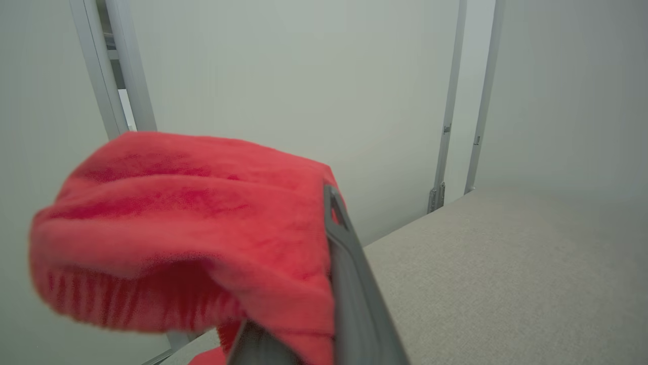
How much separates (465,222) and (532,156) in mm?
378

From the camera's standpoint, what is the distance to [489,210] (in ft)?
1.88

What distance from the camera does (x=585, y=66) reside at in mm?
545

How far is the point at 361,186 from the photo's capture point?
0.83m

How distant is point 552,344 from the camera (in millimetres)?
287

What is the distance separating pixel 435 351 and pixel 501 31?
0.84 meters

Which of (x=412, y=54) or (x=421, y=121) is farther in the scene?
(x=421, y=121)

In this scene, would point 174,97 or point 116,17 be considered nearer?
point 116,17

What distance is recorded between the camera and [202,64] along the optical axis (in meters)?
0.47

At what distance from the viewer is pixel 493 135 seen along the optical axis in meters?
0.79

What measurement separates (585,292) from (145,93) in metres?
0.79

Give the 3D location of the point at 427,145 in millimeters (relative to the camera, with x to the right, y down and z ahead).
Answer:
(412, -141, 960)

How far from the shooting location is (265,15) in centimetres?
49.7

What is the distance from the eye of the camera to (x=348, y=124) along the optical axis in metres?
0.71

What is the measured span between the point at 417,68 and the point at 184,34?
2.196 ft

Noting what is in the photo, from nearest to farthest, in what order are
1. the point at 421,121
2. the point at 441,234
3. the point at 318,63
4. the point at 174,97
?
the point at 174,97 → the point at 441,234 → the point at 318,63 → the point at 421,121

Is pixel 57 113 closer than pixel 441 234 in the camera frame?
Yes

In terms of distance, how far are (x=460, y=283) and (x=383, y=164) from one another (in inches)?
20.23

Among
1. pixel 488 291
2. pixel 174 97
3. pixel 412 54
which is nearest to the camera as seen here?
pixel 488 291

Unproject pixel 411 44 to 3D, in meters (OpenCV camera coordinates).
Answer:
(0.273, -0.416, 0.742)

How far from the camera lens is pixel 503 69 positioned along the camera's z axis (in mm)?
709

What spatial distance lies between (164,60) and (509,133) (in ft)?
3.01

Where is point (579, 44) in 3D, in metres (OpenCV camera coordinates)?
(0.611, -0.325, 0.542)
